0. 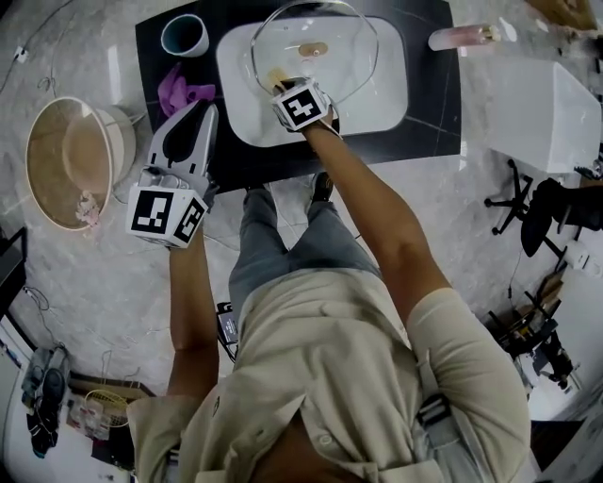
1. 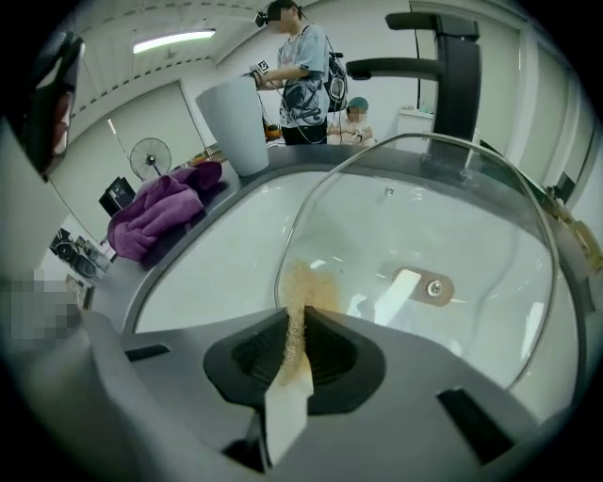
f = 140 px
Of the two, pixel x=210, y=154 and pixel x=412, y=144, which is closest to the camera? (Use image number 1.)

pixel x=412, y=144

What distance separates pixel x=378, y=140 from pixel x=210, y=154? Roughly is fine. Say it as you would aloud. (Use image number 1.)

three hundred seventy-one centimetres

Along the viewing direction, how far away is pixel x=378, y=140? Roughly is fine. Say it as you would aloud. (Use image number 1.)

one hundred eighty-four centimetres

